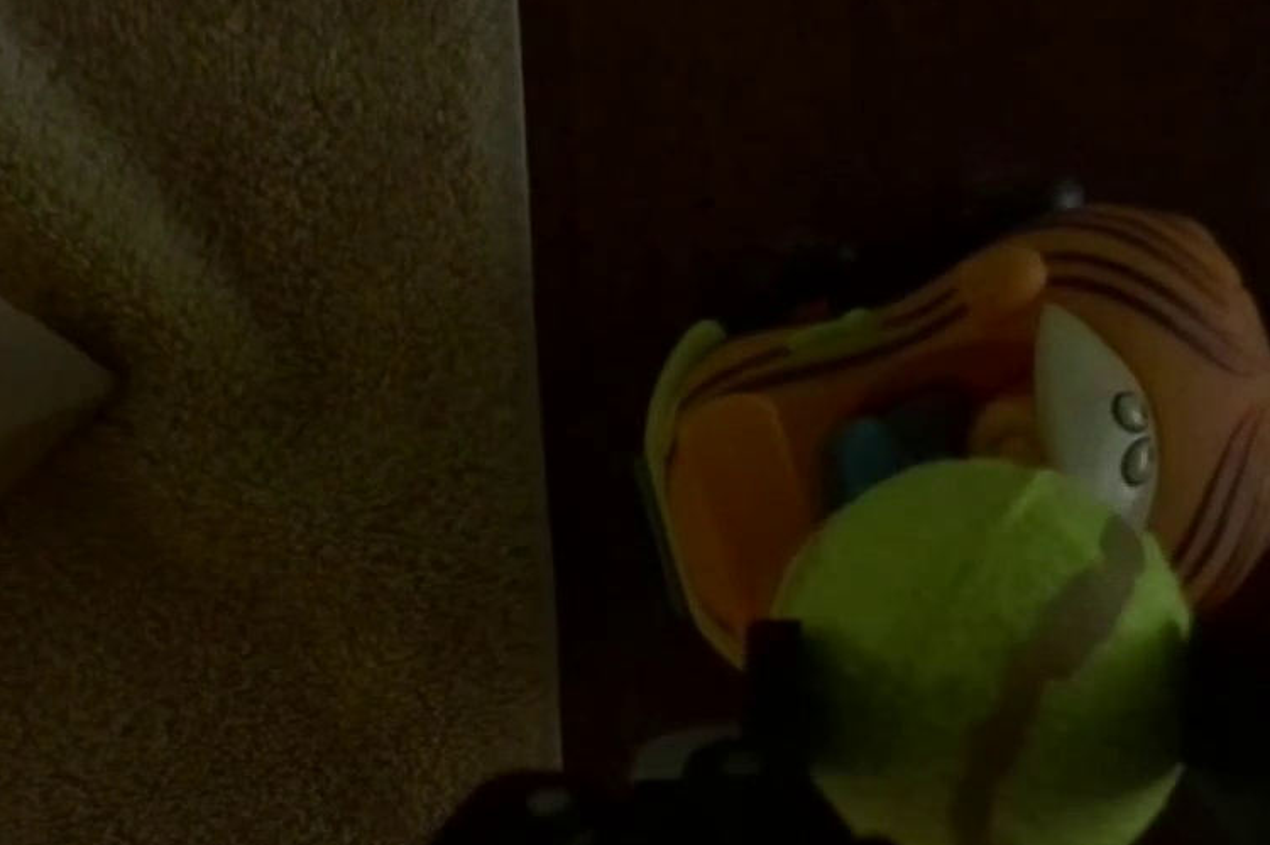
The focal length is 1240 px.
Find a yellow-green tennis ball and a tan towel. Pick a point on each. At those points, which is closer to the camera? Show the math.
Yellow-green tennis ball: pixel (991, 614), depth ≈ 15.7 cm
Tan towel: pixel (73, 769), depth ≈ 24.9 cm
Compare the depths: 15.7 < 24.9
Closer to the camera: yellow-green tennis ball
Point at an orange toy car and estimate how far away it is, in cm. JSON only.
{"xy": [1074, 355], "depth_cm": 20.4}
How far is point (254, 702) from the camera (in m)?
0.250
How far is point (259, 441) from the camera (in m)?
0.242
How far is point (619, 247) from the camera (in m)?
0.254
